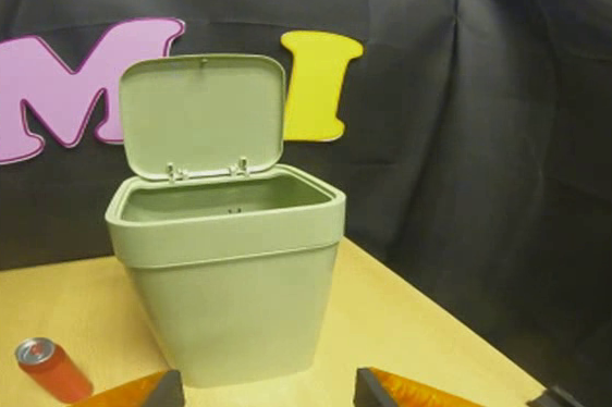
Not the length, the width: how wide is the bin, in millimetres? Approximately 208 millimetres
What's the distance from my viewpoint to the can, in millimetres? Approximately 322 millimetres
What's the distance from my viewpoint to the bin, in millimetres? Approximately 304 millimetres
